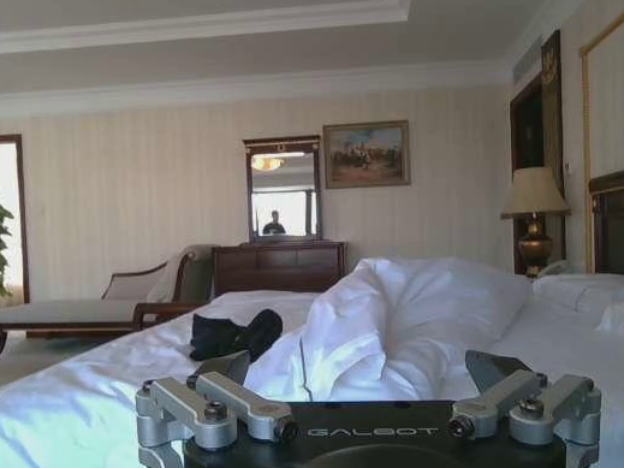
<question>Check whether pixel (420, 226) lies at a greater depth than pixel (482, 342). Reply YES or NO.</question>
<answer>YES.</answer>
<question>Depth reading at the white duvet at (402, 319), in cm?</question>
<answer>123 cm.</answer>
<question>Estimate the distance from the camera to pixel (587, 76). (in cm)</question>
<answer>274 cm.</answer>
<question>Check whether the distance from the camera to pixel (107, 135) exceeds 900 cm. Reply YES or NO.</question>
<answer>NO.</answer>
<question>Which is at a greater distance from the camera, pixel (101, 406) or pixel (429, 241)?</question>
<answer>Pixel (429, 241).</answer>
<question>Tell me the distance between the camera and pixel (219, 286). (in cm)</question>
<answer>416 cm.</answer>
<question>Work out how far the white duvet at (402, 319) is from pixel (219, 286). (in cm)</question>
<answer>312 cm.</answer>
<question>Find the distance between pixel (420, 226) and pixel (587, 76). (in cm)</question>
<answer>198 cm.</answer>
